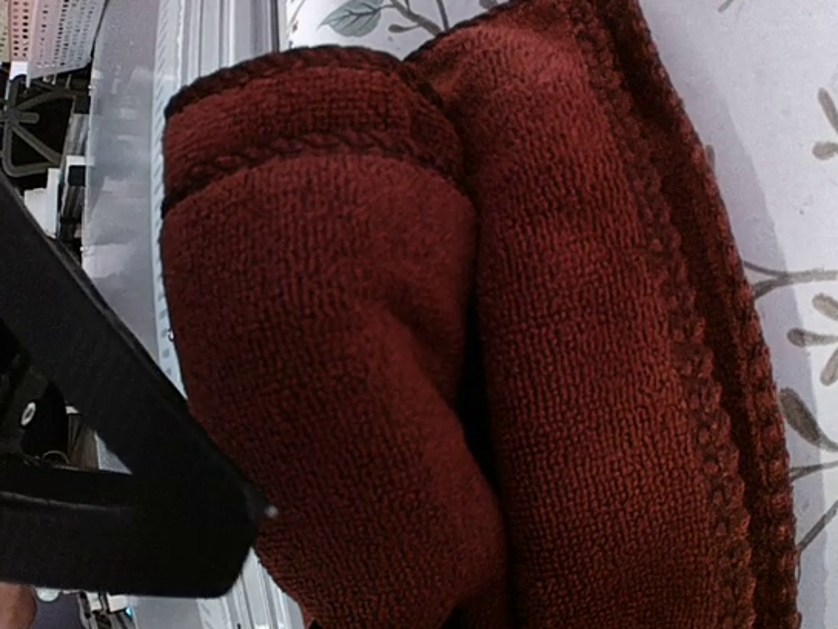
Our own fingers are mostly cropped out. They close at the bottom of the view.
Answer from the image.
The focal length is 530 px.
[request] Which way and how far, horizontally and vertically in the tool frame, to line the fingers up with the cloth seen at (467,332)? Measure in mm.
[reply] 12 to the right / 55 up
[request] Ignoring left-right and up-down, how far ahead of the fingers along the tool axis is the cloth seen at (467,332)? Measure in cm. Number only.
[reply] 1.2
